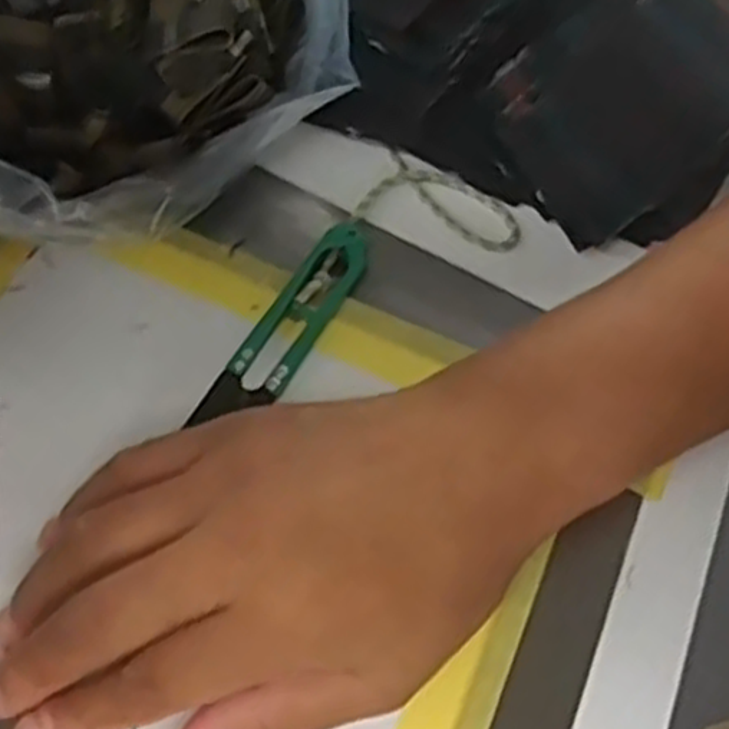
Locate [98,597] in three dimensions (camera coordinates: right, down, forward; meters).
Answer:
(-0.069, 0.060, 0.256)

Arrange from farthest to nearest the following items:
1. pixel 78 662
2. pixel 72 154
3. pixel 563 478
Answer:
pixel 72 154, pixel 563 478, pixel 78 662

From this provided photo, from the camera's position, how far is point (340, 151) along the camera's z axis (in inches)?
15.13

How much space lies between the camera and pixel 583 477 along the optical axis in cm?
28.7

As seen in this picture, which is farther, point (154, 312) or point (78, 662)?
point (154, 312)

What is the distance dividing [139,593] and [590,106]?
0.24m

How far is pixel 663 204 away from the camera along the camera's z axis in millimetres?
368

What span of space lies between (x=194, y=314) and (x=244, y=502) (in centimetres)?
10.1

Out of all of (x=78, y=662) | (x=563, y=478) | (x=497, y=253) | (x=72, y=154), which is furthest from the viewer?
(x=497, y=253)

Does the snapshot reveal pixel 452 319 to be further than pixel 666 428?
Yes

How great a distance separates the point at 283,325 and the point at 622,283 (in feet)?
0.37

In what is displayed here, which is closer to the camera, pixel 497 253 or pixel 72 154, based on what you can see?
pixel 72 154

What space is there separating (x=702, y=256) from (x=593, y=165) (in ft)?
0.24

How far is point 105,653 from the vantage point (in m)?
0.25

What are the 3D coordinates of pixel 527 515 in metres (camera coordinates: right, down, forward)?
(0.044, 0.041, 0.281)

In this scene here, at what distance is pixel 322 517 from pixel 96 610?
0.06m

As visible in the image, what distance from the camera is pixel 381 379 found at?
1.121 feet

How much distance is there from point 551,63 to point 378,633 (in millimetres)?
219

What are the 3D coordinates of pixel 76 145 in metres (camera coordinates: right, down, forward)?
(-0.098, -0.075, 0.327)

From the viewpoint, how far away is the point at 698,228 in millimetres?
318

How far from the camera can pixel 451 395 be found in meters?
0.29

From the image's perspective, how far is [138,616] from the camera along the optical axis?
0.25 m

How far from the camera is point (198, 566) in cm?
25.7
